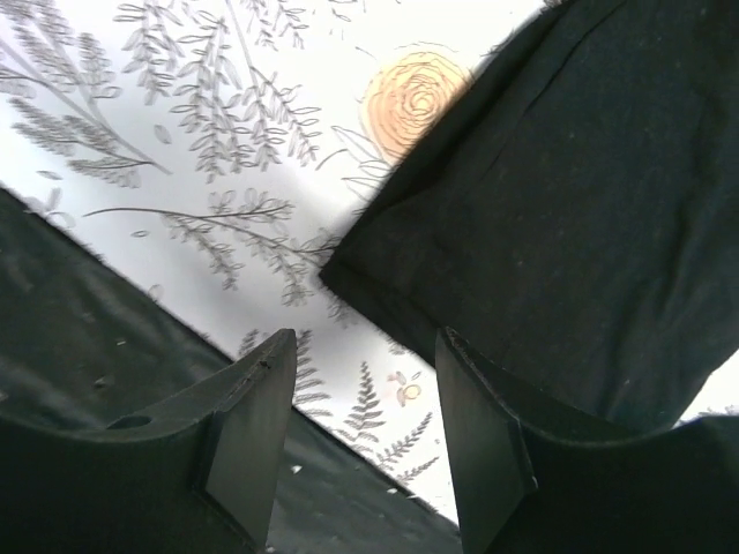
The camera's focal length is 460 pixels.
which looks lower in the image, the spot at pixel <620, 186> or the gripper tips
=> The gripper tips are lower in the image.
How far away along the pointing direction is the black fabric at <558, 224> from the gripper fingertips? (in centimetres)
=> Something like 4.5 cm.
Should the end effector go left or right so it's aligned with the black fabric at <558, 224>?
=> The black fabric at <558, 224>? right.
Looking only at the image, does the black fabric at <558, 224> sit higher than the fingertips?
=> Yes.
